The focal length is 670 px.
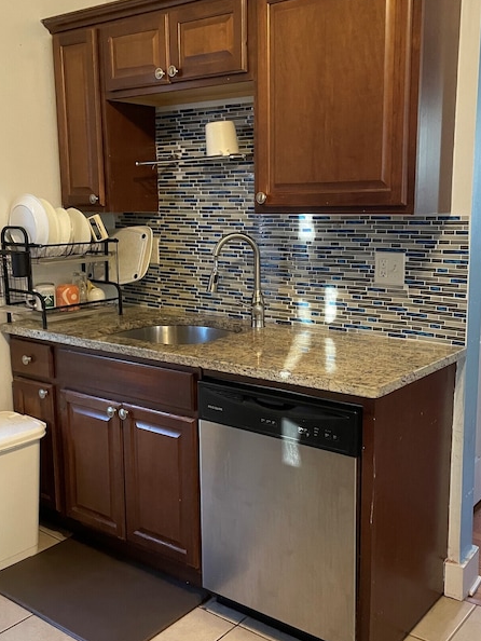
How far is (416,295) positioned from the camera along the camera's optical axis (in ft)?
7.73

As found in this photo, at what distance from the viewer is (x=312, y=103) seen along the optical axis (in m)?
2.15

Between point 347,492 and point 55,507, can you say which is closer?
point 347,492

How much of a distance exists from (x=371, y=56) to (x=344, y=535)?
4.62ft

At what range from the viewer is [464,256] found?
2.24 meters

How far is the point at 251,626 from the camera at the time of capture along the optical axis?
224 cm

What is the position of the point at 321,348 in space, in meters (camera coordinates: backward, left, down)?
(-2.32, -0.28, 0.09)

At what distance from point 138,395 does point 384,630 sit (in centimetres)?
109

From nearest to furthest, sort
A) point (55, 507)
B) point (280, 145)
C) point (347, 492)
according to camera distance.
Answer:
point (347, 492), point (280, 145), point (55, 507)

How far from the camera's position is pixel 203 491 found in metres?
2.24

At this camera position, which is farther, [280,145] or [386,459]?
[280,145]

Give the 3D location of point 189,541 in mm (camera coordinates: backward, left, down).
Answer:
(-2335, 176, 758)

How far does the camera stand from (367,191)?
6.85 ft

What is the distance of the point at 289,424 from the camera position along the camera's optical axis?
1.96m

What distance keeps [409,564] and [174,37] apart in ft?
6.57

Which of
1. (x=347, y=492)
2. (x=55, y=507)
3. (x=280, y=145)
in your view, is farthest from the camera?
(x=55, y=507)

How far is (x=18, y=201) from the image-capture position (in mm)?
2807

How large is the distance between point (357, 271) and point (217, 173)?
78 cm

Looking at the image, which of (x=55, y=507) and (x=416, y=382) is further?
(x=55, y=507)

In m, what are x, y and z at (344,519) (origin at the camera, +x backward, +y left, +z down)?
(-1.90, -0.29, 0.56)

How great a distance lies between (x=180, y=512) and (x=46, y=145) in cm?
169

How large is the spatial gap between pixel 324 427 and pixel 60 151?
6.02 feet

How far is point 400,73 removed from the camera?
1970mm
